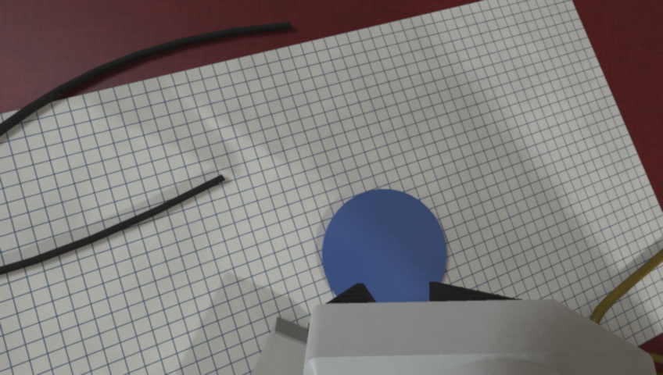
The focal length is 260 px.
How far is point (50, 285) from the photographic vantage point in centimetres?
17.9

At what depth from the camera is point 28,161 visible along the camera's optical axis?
186 millimetres

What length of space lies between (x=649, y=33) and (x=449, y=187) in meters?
0.29

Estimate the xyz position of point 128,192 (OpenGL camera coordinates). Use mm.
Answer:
(-148, -4, -192)

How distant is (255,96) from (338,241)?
0.439 feet

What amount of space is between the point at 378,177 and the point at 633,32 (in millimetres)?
325

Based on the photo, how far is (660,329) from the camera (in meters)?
0.24

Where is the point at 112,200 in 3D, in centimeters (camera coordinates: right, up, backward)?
(-15.8, -0.9, -19.0)

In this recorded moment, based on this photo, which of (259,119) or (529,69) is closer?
(259,119)

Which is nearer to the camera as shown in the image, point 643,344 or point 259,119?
point 259,119

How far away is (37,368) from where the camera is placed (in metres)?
0.17

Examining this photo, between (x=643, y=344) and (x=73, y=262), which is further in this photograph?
(x=643, y=344)

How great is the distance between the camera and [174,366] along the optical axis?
18.4 cm

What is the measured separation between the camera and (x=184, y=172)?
199mm

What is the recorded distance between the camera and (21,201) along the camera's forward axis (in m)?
0.18

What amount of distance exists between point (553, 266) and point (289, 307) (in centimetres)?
23.2

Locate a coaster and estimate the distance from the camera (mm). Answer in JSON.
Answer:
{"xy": [385, 247], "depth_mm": 210}

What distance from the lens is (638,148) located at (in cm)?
26.2
